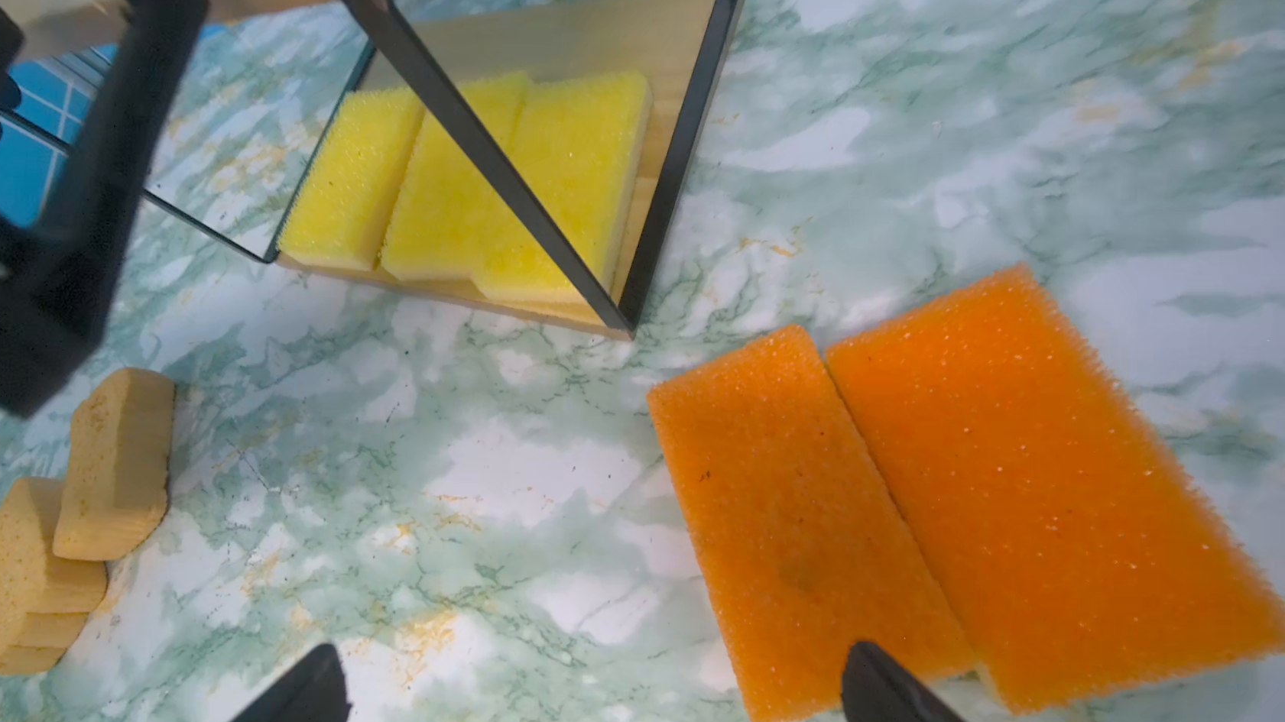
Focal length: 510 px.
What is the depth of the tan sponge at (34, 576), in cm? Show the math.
True size ≈ 12.1 cm
Edges: (20, 479), (48, 668)
Size in the image = √((48 - 20)² + (668 - 479)²) = 191 px
Distance from the camera = focal length · true size / size in the image = 510 · 12.1 / 191 = 32.3 cm
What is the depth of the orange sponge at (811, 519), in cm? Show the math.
True size ≈ 6.5 cm
Edges: (697, 557), (888, 495)
Size in the image = √((888 - 697)² + (557 - 495)²) = 201 px
Distance from the camera = focal length · true size / size in the image = 510 · 6.5 / 201 = 16.5 cm
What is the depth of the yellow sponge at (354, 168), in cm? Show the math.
True size ≈ 11.8 cm
Edges: (323, 265), (379, 91)
Size in the image = √((379 - 323)² + (265 - 91)²) = 183 px
Distance from the camera = focal length · true size / size in the image = 510 · 11.8 / 183 = 32.9 cm
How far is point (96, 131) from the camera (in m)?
0.096
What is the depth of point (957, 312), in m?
0.177
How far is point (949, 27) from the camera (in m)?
0.234
